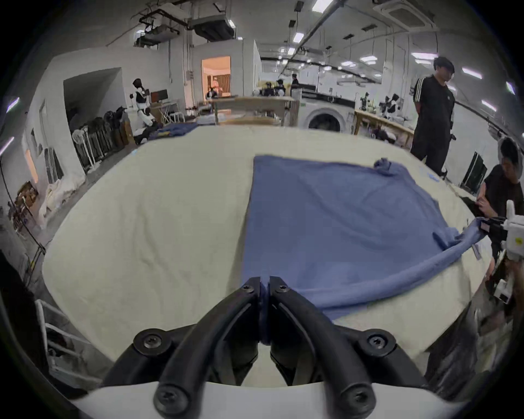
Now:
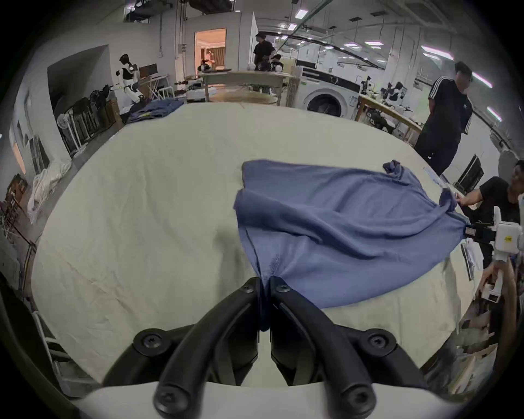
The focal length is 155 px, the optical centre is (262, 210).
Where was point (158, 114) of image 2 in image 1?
[176, 133]
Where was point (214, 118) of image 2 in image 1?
[225, 137]
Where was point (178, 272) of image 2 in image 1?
[198, 239]
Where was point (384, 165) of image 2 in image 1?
[375, 163]
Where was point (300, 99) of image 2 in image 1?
[301, 120]
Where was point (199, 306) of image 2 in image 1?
[213, 263]
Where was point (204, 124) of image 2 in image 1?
[217, 142]
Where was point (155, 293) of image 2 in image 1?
[175, 256]
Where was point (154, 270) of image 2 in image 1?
[176, 239]
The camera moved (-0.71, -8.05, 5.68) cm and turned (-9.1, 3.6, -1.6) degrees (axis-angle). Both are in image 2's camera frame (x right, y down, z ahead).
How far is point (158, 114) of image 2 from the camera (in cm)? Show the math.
Match in image 1: (176, 133)
Lens distortion: too large to triangulate
Estimated depth ≈ 53.2 cm
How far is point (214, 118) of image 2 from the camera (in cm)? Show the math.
Match in image 1: (225, 137)
Lens distortion: too large to triangulate
Estimated depth ≈ 53.9 cm
